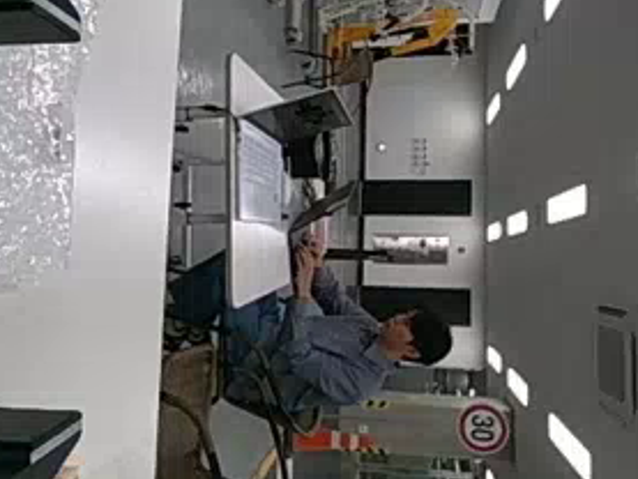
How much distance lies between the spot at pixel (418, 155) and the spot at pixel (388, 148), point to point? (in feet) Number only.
1.5
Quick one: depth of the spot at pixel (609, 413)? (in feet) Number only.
12.3
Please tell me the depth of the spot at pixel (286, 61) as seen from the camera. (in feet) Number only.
13.8
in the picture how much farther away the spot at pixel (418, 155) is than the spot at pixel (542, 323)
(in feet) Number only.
6.3
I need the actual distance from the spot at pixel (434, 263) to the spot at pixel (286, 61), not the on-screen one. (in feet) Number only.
14.0
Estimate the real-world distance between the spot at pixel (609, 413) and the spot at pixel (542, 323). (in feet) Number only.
5.6
